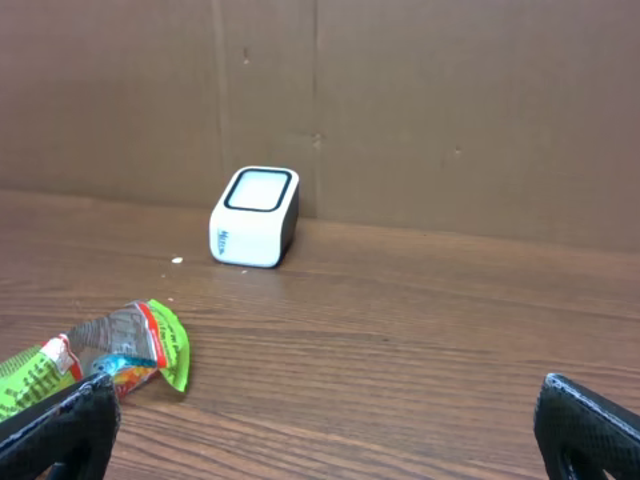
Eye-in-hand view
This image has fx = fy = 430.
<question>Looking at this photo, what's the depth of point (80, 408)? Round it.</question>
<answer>~0.08m</answer>
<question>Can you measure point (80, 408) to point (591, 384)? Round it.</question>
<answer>~0.39m</answer>
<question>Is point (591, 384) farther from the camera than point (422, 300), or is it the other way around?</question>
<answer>point (422, 300)</answer>
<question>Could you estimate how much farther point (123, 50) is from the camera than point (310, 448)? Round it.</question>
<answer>~0.33m</answer>
